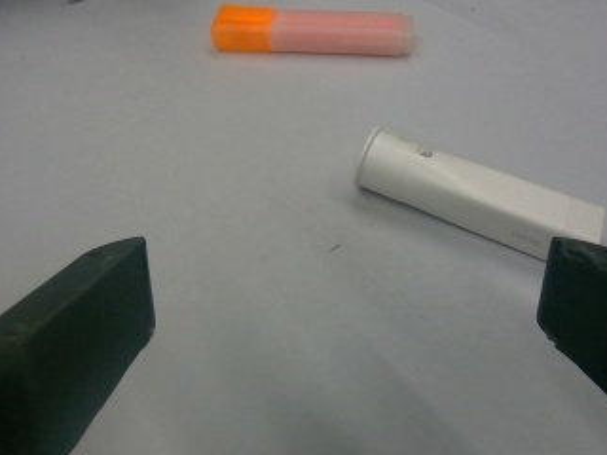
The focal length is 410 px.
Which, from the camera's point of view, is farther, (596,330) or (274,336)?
(274,336)

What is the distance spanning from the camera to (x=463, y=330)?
0.467 feet

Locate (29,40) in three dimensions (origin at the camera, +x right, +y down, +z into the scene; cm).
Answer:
(-17.6, -12.0, 26.5)

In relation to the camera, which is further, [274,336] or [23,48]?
[23,48]

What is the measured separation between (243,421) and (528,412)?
0.292 feet

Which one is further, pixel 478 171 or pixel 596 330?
pixel 478 171

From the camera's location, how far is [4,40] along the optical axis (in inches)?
10.45

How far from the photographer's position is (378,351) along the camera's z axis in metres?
0.140

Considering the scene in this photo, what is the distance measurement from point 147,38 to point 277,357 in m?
0.223

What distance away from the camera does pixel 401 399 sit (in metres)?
0.131

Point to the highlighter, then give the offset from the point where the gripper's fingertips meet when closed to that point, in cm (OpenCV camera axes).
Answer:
(313, 31), offset (-0.4, -11.8, 11.8)

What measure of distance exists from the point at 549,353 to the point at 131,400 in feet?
0.458

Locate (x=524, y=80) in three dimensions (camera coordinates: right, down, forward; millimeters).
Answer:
(118, -78, 216)

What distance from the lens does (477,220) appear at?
0.506 feet

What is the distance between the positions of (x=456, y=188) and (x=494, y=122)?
0.234 feet

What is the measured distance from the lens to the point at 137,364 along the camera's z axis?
0.461 feet

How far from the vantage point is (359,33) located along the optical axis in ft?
0.744

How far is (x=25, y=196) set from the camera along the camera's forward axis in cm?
18.9
